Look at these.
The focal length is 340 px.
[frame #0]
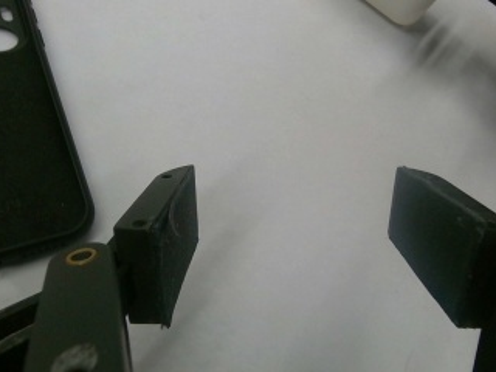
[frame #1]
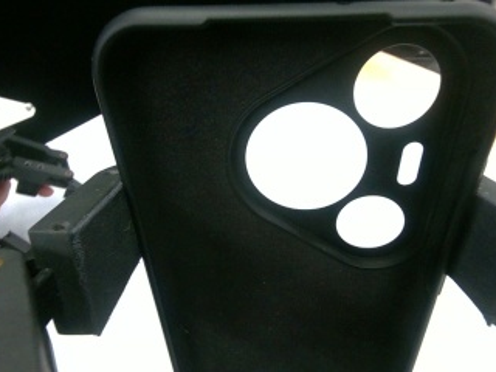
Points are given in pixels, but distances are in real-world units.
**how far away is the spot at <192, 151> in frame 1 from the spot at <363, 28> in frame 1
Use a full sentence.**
In the real scene, the spot at <363, 28> in frame 1 and the spot at <192, 151> in frame 1 are separated by 4.2 centimeters, point to point.

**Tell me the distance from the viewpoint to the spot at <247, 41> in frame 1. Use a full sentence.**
By my estimate, the spot at <247, 41> in frame 1 is 6.4 centimeters from the camera.

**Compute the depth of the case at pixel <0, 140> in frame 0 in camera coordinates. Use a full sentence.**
The estimated depth of the case at pixel <0, 140> in frame 0 from the camera is 14.5 centimeters.

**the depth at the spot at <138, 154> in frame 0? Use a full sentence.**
The image puts the spot at <138, 154> in frame 0 at a depth of 16.5 centimeters.

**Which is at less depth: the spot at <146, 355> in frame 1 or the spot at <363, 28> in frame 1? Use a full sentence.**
Checking the spot at <146, 355> in frame 1 against the spot at <363, 28> in frame 1, the one with less depth is the spot at <363, 28> in frame 1.

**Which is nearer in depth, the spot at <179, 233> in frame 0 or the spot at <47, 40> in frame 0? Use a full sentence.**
Of the spot at <179, 233> in frame 0 and the spot at <47, 40> in frame 0, the one in front from the camera's view is the spot at <179, 233> in frame 0.

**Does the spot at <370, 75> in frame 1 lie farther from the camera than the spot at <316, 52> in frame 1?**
Yes.

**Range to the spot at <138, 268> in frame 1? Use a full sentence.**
The spot at <138, 268> in frame 1 sits 33.1 centimeters from the camera.

